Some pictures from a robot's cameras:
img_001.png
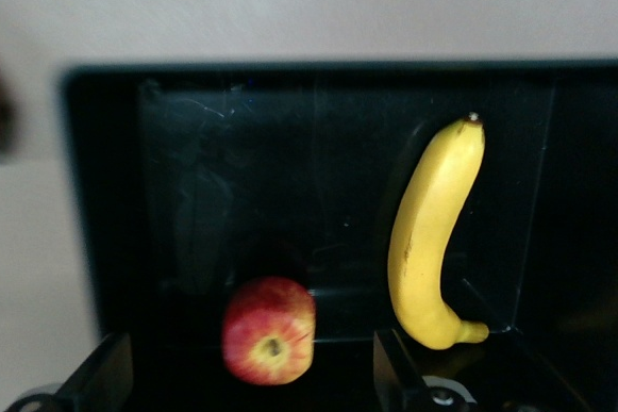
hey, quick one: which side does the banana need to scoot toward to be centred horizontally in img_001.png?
left
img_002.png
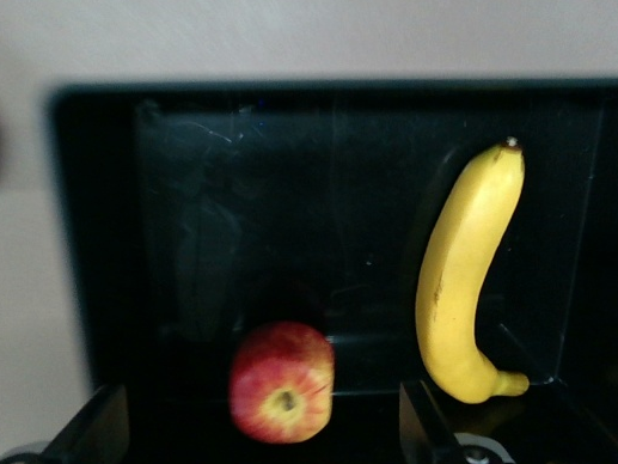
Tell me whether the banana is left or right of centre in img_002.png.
right
